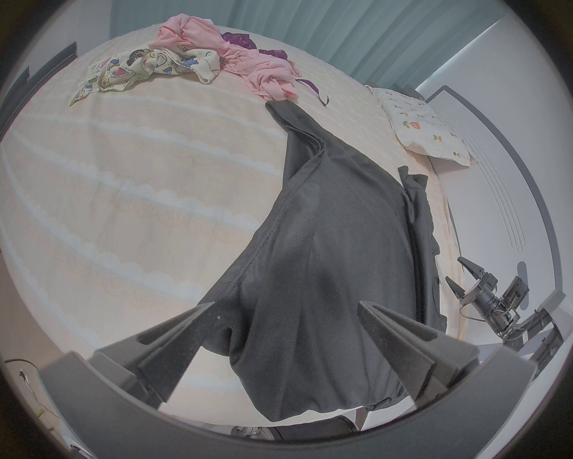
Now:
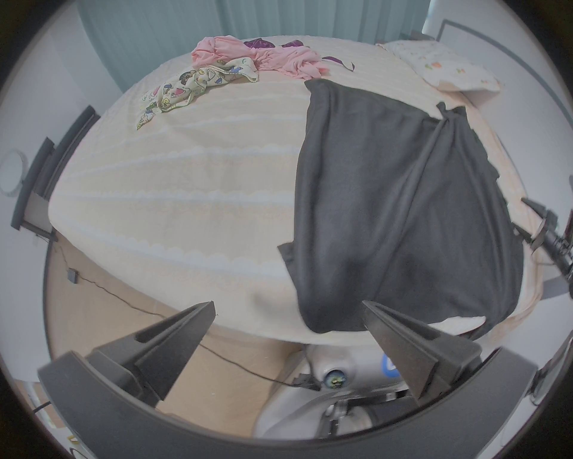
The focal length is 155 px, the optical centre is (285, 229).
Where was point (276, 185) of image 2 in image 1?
[153, 261]
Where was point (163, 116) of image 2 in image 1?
[95, 99]
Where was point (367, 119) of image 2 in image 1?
[310, 177]
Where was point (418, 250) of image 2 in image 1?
[313, 361]
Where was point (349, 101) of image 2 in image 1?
[298, 146]
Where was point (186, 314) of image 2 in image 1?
on the gripper
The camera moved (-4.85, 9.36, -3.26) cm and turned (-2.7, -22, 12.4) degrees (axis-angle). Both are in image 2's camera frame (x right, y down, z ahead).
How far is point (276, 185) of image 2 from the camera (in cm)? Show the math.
In image 1: (153, 261)
Lens distortion: too large to triangulate
Depth ≈ 17.8 cm
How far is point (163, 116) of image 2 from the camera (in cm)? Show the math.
In image 1: (95, 99)
Lens distortion: too large to triangulate
Depth ≈ 25.9 cm
